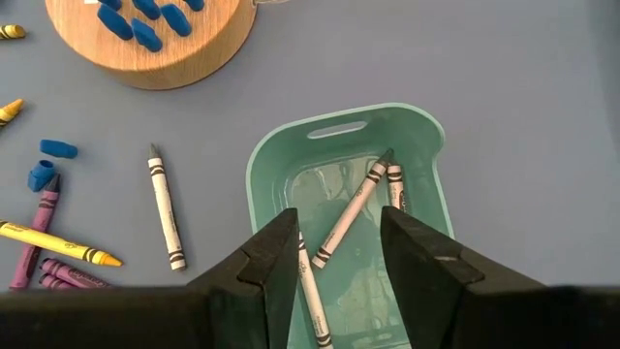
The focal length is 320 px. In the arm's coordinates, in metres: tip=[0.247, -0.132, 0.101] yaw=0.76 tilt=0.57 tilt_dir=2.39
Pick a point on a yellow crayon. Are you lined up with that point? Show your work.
Yellow crayon: at (15, 232)
Spot straight below the gripper: (331, 234)
Gap right in the image ≈ -0.209 m
Gap up in the image ≈ 0.001 m
Image right, in the arm's axes = (cos(yaw), sin(yaw)) = (cos(0.76), sin(0.76)) = (0.725, 0.689)
Image up, in the arm's axes = (-sin(yaw), cos(yaw)) = (-0.689, 0.725)
Move = gap right × image right + gap up × image up = -0.209 × (0.725, 0.689) + 0.001 × (-0.689, 0.725) = (-0.152, -0.143) m
New position = tip + move = (0.247, -0.132) + (-0.152, -0.143) = (0.095, -0.275) m
Distance to move = √((-0.152)² + (-0.143)²) = 0.209 m
Lined up (within 0.02 m)? 0.209 ≥ 0.02, so no
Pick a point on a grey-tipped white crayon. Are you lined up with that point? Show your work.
Grey-tipped white crayon: at (308, 282)
Spot straight below the gripper: (331, 234)
Gap right in the image ≈ -0.015 m
Gap up in the image ≈ -0.030 m
Image right, in the arm's axes = (cos(yaw), sin(yaw)) = (cos(0.76), sin(0.76)) = (0.725, 0.689)
Image up, in the arm's axes = (-sin(yaw), cos(yaw)) = (-0.689, 0.725)
Move = gap right × image right + gap up × image up = -0.015 × (0.725, 0.689) + (-0.030) × (-0.689, 0.725) = (0.010, -0.032) m
New position = tip + move = (0.247, -0.132) + (0.010, -0.032) = (0.257, -0.164) m
Distance to move = √(0.010² + (-0.032)²) = 0.034 m
Lined up (within 0.02 m)? 0.034 ≥ 0.02, so no
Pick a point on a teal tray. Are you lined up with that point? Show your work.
Teal tray: at (315, 155)
Spot straight below the gripper: (331, 234)
Gap right in the image ≈ -0.011 m
Gap up in the image ≈ 0.051 m
Image right, in the arm's axes = (cos(yaw), sin(yaw)) = (cos(0.76), sin(0.76)) = (0.725, 0.689)
Image up, in the arm's axes = (-sin(yaw), cos(yaw)) = (-0.689, 0.725)
Move = gap right × image right + gap up × image up = -0.011 × (0.725, 0.689) + 0.051 × (-0.689, 0.725) = (-0.043, 0.029) m
New position = tip + move = (0.247, -0.132) + (-0.043, 0.029) = (0.204, -0.103) m
Distance to move = √((-0.043)² + 0.029²) = 0.052 m
Lined up (within 0.02 m)? 0.052 ≥ 0.02, so no
